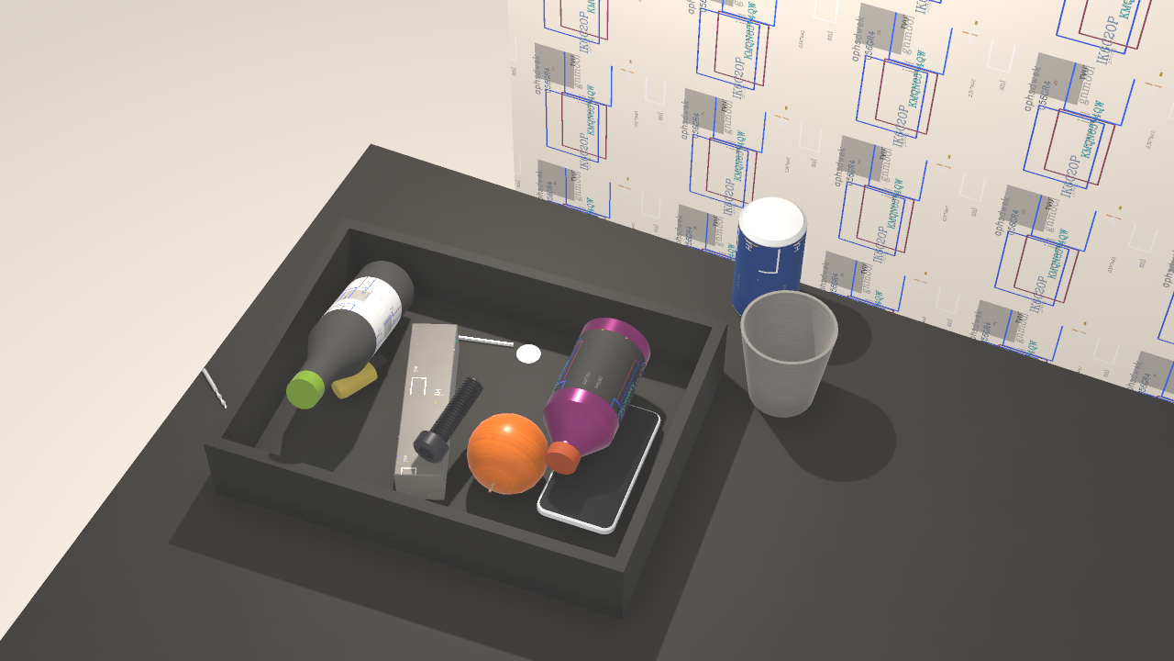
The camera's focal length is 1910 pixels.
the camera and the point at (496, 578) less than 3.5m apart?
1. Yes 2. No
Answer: 1. Yes
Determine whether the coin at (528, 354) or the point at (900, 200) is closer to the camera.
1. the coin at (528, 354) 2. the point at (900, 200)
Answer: 1. the coin at (528, 354)
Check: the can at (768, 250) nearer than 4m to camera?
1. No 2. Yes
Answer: 2. Yes
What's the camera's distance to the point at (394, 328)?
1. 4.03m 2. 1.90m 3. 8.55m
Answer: 2. 1.90m
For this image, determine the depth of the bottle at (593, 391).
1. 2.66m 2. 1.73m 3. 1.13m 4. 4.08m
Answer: 2. 1.73m
